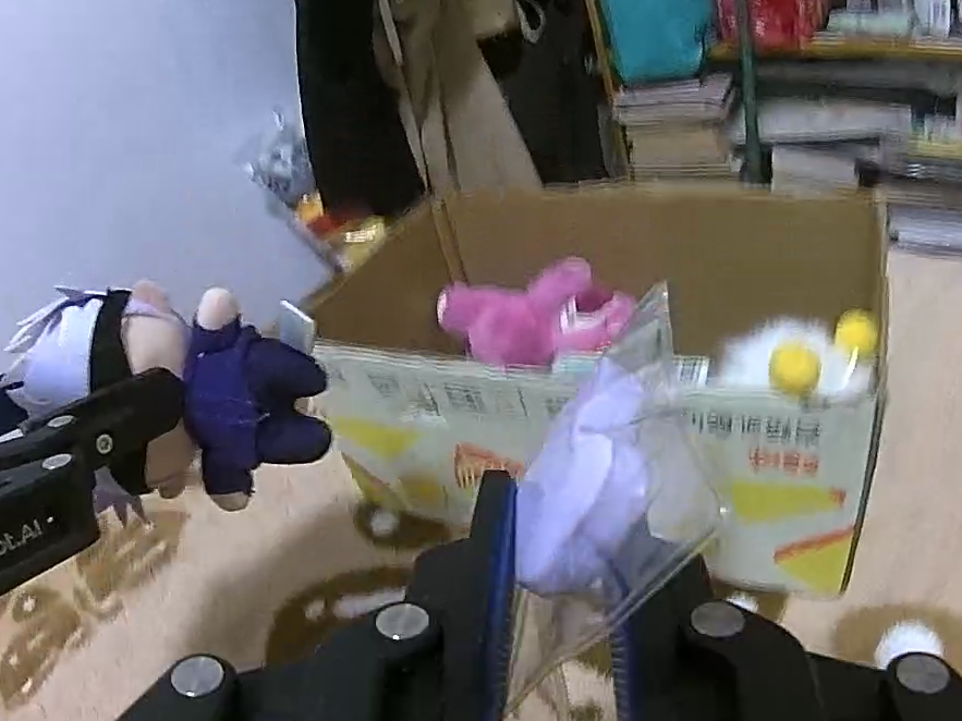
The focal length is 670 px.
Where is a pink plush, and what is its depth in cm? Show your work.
Position in the image: (538, 310)
Edge pixels: (454, 336), (630, 294)
Apparent span = sqrt((630 - 454)^2 + (336 - 294)^2) = 181 px
Actual span ≈ 9.8 cm
Depth = focal length * actual span / apparent span = 670 * 9.8 / 181 = 36.3 cm
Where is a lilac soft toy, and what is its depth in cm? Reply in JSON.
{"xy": [593, 491], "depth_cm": 9.8}
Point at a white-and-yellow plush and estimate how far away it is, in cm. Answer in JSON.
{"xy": [800, 359], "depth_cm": 19.1}
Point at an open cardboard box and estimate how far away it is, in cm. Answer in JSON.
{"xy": [822, 272], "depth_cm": 31.4}
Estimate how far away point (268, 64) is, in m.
1.164
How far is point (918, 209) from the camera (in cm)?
99.3
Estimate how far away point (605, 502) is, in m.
0.095
